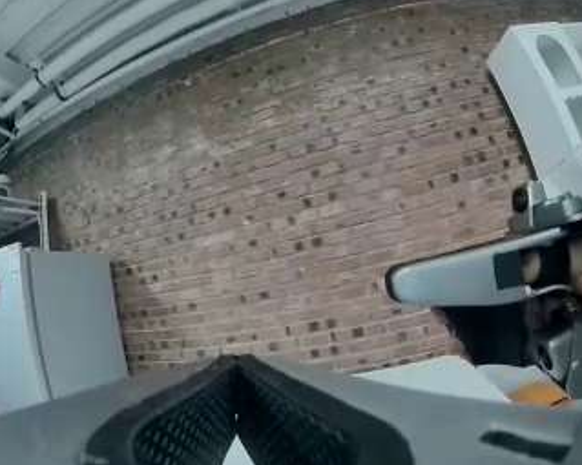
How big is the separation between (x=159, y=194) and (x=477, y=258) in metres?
1.41

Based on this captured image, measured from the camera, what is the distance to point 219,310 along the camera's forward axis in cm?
122.8

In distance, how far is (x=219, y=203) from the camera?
126.2cm

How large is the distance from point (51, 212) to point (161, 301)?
1053 millimetres

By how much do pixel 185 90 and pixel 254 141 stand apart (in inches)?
21.15

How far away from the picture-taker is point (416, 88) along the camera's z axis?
3.920 feet

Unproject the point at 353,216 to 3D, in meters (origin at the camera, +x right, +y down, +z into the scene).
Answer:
(0.267, -0.069, 1.195)

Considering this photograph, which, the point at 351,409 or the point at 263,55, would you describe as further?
the point at 263,55

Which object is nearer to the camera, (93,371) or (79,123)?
(93,371)

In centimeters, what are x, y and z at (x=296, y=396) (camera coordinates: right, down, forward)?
(0.3, 4.9, 7.7)

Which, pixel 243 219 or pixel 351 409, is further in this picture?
pixel 243 219

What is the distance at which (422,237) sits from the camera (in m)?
1.16

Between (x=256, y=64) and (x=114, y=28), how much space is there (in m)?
0.75

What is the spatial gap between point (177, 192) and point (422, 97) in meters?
1.27

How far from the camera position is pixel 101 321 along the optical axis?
1.08 meters

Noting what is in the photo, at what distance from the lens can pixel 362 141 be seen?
120.8 cm

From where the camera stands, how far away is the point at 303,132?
124.0 centimetres

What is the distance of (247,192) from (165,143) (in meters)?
0.55

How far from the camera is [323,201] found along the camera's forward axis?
121.2cm

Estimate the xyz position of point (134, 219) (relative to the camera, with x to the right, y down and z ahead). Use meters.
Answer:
(-0.833, -0.064, 1.309)

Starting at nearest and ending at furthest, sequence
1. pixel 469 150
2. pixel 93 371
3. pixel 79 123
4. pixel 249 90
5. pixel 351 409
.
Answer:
1. pixel 351 409
2. pixel 93 371
3. pixel 469 150
4. pixel 249 90
5. pixel 79 123

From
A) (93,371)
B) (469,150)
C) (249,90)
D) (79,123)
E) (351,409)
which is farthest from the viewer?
(79,123)

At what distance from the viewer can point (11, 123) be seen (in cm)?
121.7
